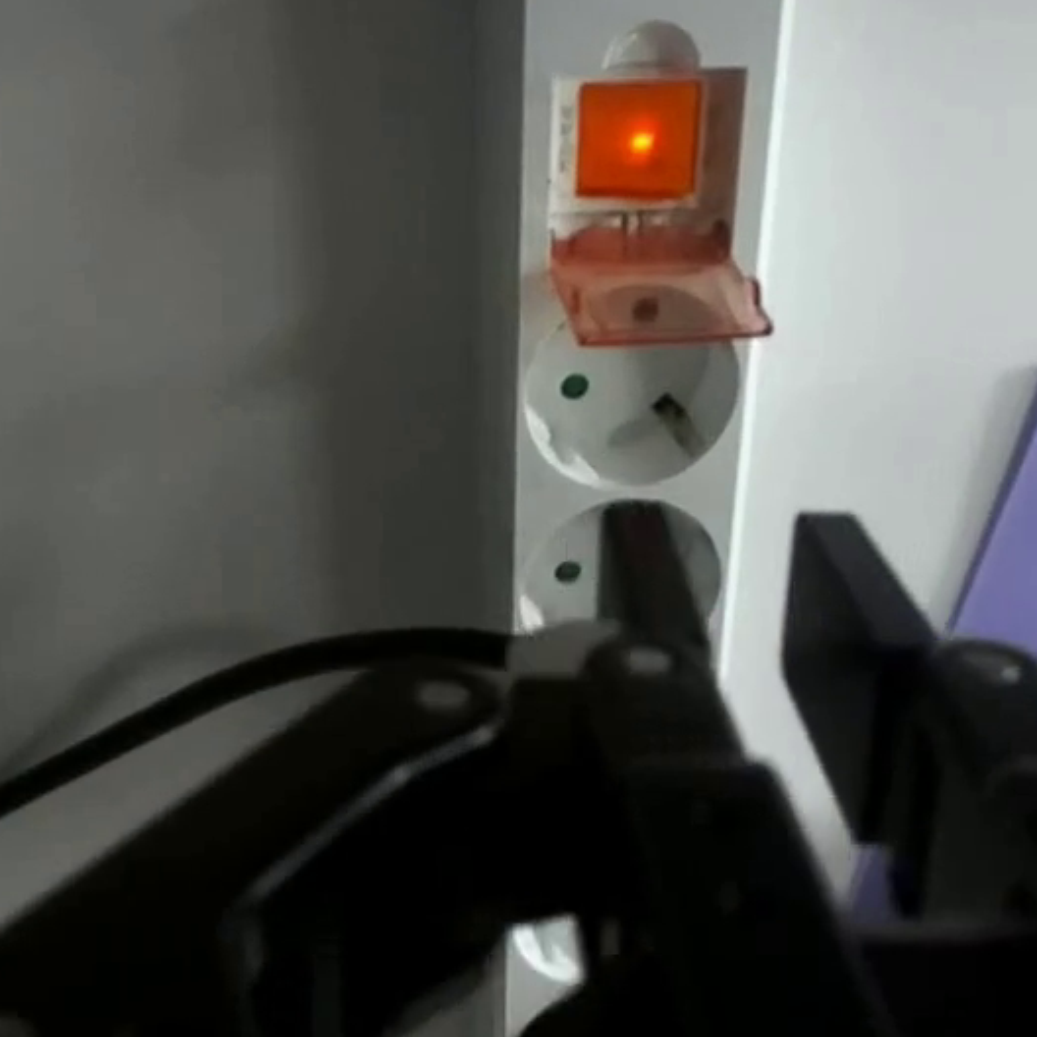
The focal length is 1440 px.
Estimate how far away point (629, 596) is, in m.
0.146
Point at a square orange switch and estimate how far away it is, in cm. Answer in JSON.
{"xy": [643, 109], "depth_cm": 24.9}
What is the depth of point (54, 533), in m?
0.309
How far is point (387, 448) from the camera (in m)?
0.312
